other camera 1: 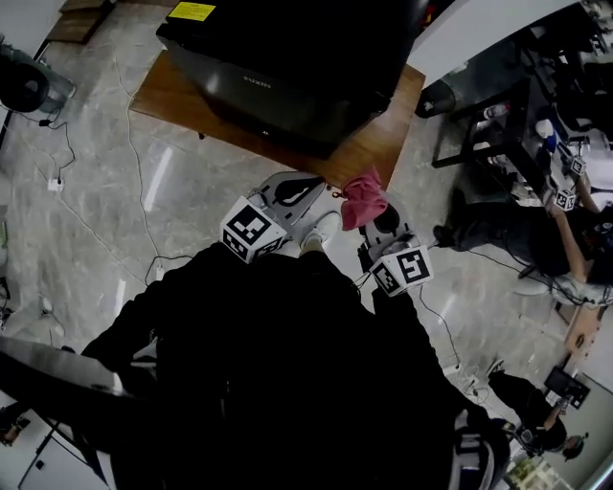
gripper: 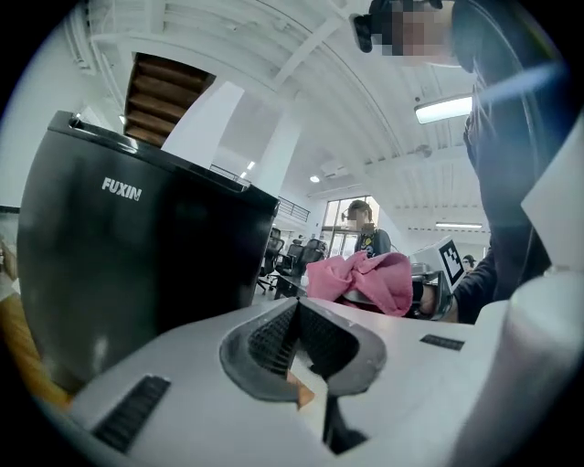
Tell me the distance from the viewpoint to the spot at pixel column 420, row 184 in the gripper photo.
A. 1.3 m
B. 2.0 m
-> B.
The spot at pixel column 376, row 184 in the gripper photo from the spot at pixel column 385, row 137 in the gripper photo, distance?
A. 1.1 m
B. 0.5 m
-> A.
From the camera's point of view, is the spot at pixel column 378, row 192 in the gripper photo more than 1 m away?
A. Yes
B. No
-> A.
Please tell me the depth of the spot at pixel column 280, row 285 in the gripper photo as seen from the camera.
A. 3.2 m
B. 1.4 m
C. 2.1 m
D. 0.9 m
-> B.
